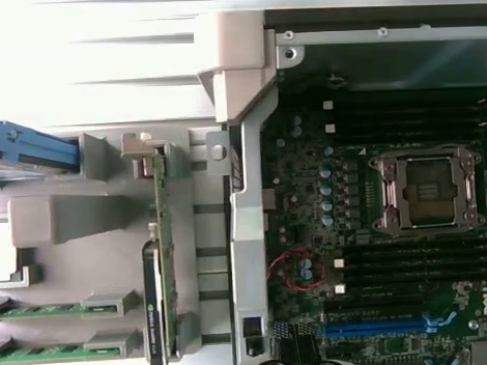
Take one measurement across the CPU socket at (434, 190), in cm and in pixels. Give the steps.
True span ≈ 8.4 cm
Edge pixels: (381, 194), (474, 187)
Span in pixels = √((474 - 381)² + (194 - 187)²) = 93 px
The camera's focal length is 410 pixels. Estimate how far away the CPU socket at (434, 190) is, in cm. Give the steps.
Depth = focal length · true span / span in pixels = 410 · 8.4 / 93 = 37.0 cm
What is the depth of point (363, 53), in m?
0.26
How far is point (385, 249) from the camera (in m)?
0.36
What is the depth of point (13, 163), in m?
0.26
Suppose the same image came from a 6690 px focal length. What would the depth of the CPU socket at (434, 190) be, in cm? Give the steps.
Depth = focal length · true span / span in pixels = 6690 · 8.4 / 93 = 604.3 cm
